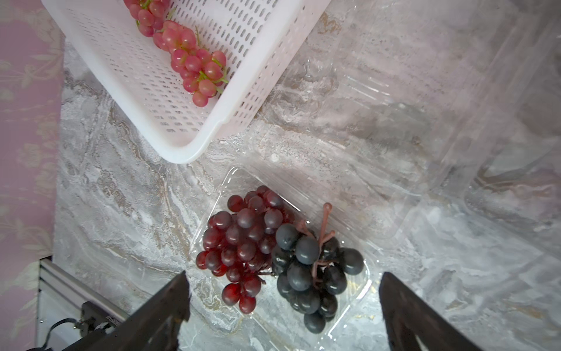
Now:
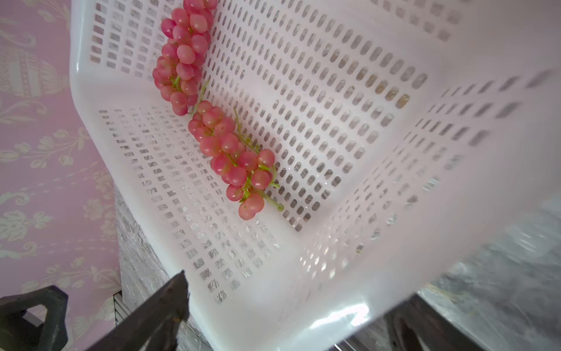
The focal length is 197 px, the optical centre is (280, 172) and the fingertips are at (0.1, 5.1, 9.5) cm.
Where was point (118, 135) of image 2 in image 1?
[87, 31]
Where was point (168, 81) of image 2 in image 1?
[138, 1]
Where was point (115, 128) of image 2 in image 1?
[84, 26]
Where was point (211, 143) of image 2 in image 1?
[173, 36]
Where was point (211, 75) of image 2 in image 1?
[178, 4]
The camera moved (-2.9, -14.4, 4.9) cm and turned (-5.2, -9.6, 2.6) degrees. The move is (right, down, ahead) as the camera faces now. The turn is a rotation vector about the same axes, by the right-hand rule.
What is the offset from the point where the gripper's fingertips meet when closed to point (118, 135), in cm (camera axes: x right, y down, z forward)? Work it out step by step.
In image 1: (87, 31)
Lens distortion: small, but non-square pixels can throw off triangulation
Depth ≈ 22.2 cm
Right of the camera ≈ -18.3 cm
Down from the camera ≈ -3.8 cm
From the fingertips = (right, down, depth) − fingertips = (-18.3, -3.8, 22.2) − (0.1, 5.1, 9.5) = (-18.4, -8.9, 12.7) cm
Between the fingers? no
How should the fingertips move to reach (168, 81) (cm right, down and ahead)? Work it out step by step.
In image 1: (138, 1)
Lens distortion: small, but non-square pixels can throw off triangulation
Depth ≈ 24.8 cm
Right of the camera ≈ -14.1 cm
Down from the camera ≈ -10.6 cm
From the fingertips = (right, down, depth) − fingertips = (-14.1, -10.6, 24.8) − (0.1, 5.1, 9.5) = (-14.2, -15.7, 15.3) cm
Between the fingers? no
